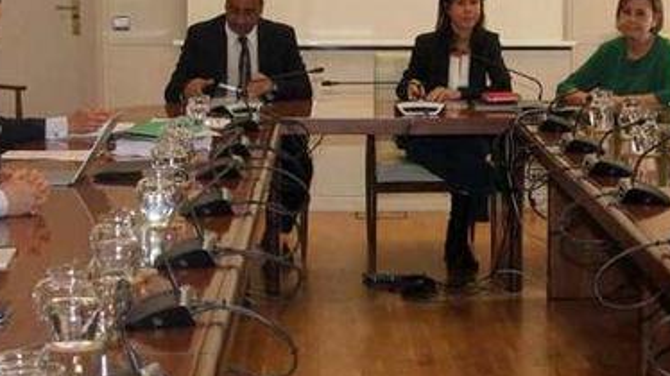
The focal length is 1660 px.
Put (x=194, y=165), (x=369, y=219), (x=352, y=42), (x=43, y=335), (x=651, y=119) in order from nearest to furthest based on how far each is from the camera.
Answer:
(x=43, y=335)
(x=194, y=165)
(x=651, y=119)
(x=369, y=219)
(x=352, y=42)

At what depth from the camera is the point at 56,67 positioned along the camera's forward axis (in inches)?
341

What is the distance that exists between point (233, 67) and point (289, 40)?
0.27 metres

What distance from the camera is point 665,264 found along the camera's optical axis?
10.7 ft

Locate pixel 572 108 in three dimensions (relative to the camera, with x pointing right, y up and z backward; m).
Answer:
(0.90, 0.30, -6.28)

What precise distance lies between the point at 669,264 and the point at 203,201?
44.2 inches

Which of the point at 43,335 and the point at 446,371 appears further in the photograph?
the point at 446,371

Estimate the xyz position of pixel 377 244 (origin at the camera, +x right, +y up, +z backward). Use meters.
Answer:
(0.18, -0.24, -7.18)

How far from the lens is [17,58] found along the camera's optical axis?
868cm

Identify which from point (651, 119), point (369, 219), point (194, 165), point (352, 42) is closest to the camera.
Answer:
point (194, 165)

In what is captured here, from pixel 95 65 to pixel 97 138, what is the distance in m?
3.48

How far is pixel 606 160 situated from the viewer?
4.68 meters

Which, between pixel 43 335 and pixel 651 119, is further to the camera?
pixel 651 119

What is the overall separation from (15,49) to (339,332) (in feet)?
11.5

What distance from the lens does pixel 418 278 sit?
647cm

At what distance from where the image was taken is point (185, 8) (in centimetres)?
828

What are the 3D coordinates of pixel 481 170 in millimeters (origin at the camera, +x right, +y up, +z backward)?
(586, 69, -6647)

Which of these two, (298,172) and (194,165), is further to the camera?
(298,172)

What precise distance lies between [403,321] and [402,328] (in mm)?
115

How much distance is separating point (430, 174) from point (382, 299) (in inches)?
25.8

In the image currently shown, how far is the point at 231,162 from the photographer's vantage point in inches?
183

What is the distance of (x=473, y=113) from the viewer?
20.7 ft

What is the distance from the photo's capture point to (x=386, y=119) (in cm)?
620
